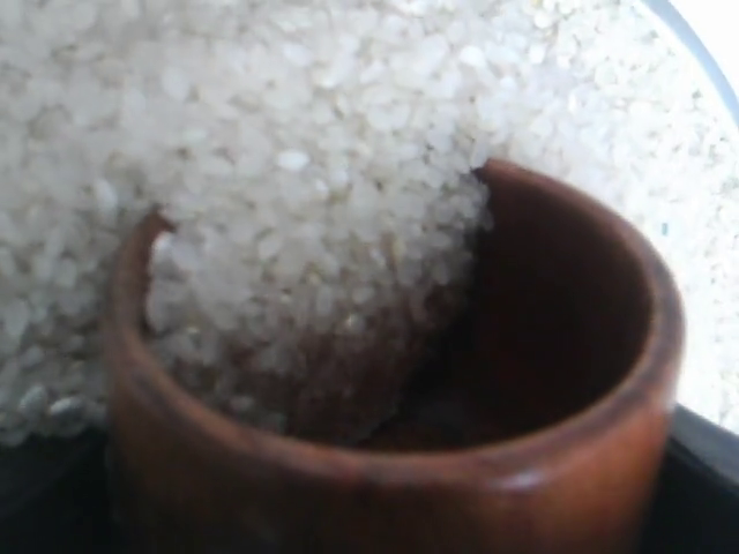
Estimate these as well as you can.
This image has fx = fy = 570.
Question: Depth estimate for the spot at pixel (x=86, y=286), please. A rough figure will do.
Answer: Close to 8 centimeters.

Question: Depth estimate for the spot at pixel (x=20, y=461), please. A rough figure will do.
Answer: Close to 7 centimeters.

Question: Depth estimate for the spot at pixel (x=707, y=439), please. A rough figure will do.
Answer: Close to 8 centimeters.

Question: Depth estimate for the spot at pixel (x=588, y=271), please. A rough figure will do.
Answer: Close to 9 centimeters.

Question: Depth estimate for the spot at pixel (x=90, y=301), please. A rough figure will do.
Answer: Close to 8 centimeters.

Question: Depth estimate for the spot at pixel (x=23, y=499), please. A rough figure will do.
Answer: Close to 7 centimeters.

